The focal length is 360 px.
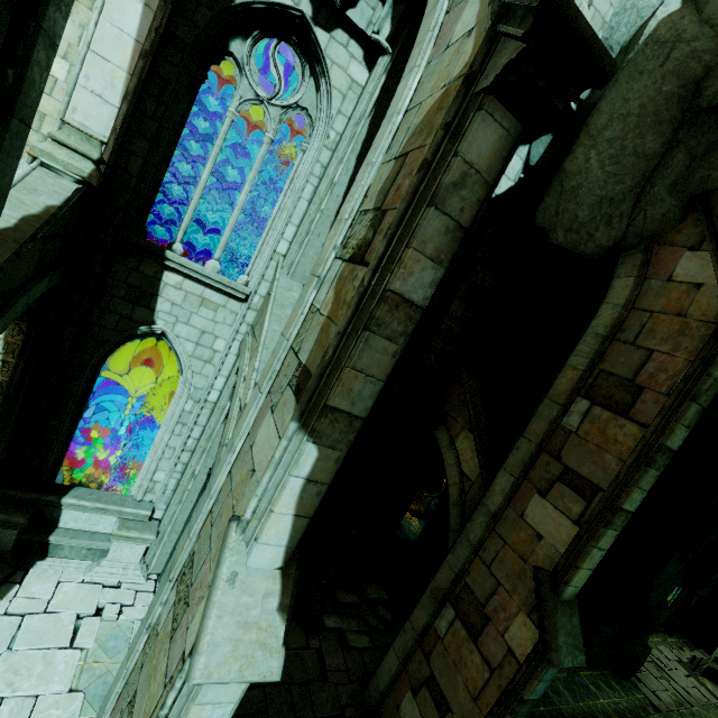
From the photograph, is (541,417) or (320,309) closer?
(320,309)

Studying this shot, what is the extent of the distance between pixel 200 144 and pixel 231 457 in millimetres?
6787

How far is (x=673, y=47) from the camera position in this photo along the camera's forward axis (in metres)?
6.82

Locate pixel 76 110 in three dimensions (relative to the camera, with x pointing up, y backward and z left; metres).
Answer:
(4.19, -6.05, 4.76)

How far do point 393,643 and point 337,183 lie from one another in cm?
1093

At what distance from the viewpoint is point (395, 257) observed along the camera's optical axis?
11.2 feet

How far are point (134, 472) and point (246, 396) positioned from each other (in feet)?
32.8

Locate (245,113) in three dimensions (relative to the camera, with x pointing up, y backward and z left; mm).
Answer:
(8348, -12227, 3878)

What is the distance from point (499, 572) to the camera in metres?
7.35

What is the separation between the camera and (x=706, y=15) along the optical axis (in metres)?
6.75

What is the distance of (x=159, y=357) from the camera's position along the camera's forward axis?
51.9 ft

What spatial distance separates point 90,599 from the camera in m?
8.02

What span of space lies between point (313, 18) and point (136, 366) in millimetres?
14138

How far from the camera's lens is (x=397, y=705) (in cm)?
820

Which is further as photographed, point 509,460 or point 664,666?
point 664,666

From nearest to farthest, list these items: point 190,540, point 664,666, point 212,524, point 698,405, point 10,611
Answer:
1. point 212,524
2. point 190,540
3. point 698,405
4. point 10,611
5. point 664,666

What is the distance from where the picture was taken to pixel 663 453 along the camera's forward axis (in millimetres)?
6031

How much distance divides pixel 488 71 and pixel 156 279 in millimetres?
7182

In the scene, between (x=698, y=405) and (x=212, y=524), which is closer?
(x=212, y=524)

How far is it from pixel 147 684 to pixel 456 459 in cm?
729

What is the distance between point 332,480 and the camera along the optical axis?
4047 millimetres

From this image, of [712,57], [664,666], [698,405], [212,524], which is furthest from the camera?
[664,666]

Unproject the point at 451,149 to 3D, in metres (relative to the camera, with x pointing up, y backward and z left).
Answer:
(1.90, -3.26, -0.84)
